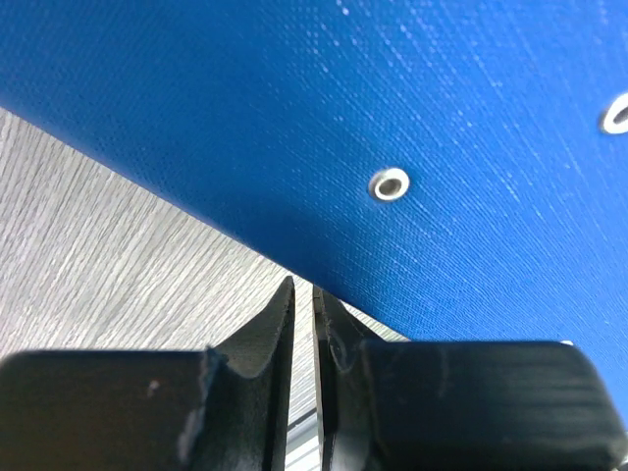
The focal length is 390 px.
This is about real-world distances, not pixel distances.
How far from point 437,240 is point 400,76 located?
49mm

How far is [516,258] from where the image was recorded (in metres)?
0.123

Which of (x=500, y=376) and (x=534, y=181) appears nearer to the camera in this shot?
(x=500, y=376)

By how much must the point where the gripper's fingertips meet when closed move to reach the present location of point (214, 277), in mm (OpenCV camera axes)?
(-43, 0, 30)

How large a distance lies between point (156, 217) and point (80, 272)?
0.152 feet

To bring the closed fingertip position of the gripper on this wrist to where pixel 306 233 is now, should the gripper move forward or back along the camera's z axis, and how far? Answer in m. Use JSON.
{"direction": "back", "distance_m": 0.038}

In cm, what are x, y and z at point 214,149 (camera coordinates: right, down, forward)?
(-2.5, -2.2, 9.6)

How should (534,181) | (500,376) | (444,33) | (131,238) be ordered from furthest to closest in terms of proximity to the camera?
(131,238)
(534,181)
(444,33)
(500,376)

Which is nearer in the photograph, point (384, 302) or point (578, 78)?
point (578, 78)

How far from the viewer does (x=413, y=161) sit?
0.101 m

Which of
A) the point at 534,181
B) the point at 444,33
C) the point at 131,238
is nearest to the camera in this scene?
the point at 444,33

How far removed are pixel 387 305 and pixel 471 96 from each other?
0.067 meters

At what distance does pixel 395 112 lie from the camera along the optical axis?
0.095 metres

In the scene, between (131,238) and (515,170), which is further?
(131,238)

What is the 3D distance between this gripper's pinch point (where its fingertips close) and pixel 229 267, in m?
0.045

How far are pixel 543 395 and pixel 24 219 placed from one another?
0.171 meters

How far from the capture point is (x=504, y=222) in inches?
4.52

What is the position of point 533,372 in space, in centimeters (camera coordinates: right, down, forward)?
(1.9, 1.2, 3.4)

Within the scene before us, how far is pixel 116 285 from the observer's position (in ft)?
0.567

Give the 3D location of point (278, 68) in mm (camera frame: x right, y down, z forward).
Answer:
(-8, -39, 88)

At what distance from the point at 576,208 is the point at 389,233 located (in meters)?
0.057

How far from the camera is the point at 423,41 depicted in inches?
3.41

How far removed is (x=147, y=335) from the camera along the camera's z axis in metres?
0.200

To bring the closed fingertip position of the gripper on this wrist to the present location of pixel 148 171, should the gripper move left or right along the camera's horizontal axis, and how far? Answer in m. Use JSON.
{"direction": "left", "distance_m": 0.039}

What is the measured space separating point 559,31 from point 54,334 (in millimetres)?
231

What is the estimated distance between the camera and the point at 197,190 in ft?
0.334

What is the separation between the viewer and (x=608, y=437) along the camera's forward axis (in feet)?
0.100
